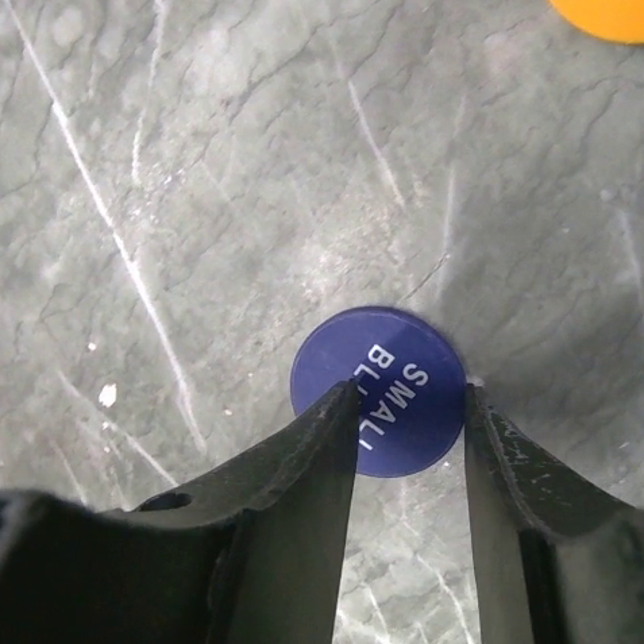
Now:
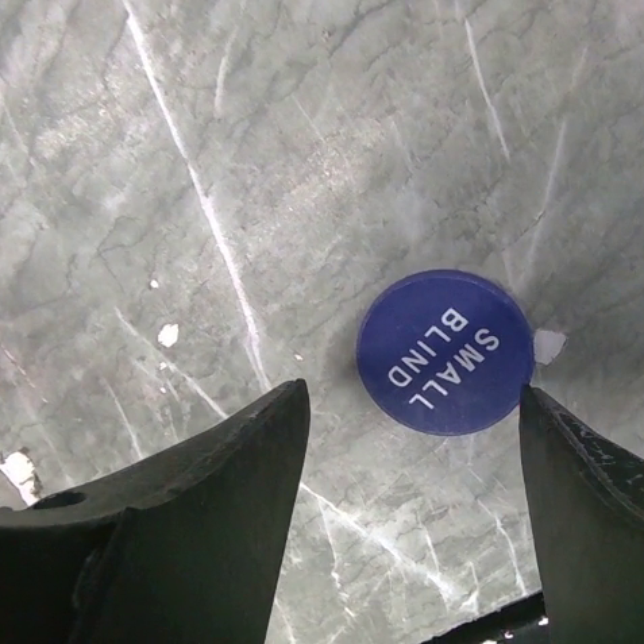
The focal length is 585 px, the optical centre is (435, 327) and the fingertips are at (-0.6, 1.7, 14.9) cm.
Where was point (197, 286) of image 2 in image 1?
[130, 347]
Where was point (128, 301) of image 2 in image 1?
[70, 364]
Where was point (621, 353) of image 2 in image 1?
[541, 396]
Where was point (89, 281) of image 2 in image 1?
[34, 346]
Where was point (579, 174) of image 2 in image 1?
[474, 218]
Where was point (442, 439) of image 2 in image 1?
[381, 485]
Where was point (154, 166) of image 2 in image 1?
[84, 236]
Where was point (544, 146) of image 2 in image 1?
[436, 192]
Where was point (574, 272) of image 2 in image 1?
[482, 315]
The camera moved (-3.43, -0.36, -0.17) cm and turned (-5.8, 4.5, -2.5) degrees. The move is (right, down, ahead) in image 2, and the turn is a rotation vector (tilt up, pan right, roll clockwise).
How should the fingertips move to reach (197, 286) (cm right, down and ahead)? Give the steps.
Match in image 1: (130, 347)
Lens distortion: small
With the camera's turn undone = (130, 347) rotated by (5.8, -4.5, 2.5) degrees = (69, 272)
Disparity in x = 69 − 197 = -128 px
Pixels from centre = 69 − 435 = -366 px
Depth = (focal length × move right − pixels from centre × move ahead) / disparity = (585 × (-3.43) − (-366) × (-0.17)) / (-128) = (-2006.55 − 62.22) / (-128) = -2068.77 / (-128) = 16.2 cm
Right of the camera = (x − centre x) × depth / focal length = (197 − 435) × 16.2 / 585 = -6.6 cm
Down from the camera = (y − centre y) × depth / focal length = (286 − 327) × 16.2 / 585 = -1.1 cm
Offset = (right, down, depth) − fingertips = (-6.6, -1.1, 16.2) − (-0.6, 1.7, 14.9) = (-6.0, -2.8, 1.3) cm
Between the fingers? no
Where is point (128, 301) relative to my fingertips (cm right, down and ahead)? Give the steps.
Match in image 1: (70, 364)
Lens distortion: small
With the camera's turn undone = (70, 364) rotated by (5.8, -4.5, 2.5) degrees = (3, 287)
Disparity in x = 3 − 128 = -125 px
Pixels from centre = 3 − 435 = -432 px
Depth = (focal length × move right − pixels from centre × move ahead) / disparity = (585 × (-3.43) − (-432) × (-0.17)) / (-125) = (-2006.55 − 73.44) / (-125) = -2079.99 / (-125) = 16.6 cm
Right of the camera = (x − centre x) × depth / focal length = (128 − 435) × 16.6 / 585 = -8.7 cm
Down from the camera = (y − centre y) × depth / focal length = (301 − 327) × 16.6 / 585 = -0.7 cm
Offset = (right, down, depth) − fingertips = (-8.7, -0.7, 16.6) − (-0.6, 1.7, 14.9) = (-8.1, -2.4, 1.7) cm
Between the fingers? no
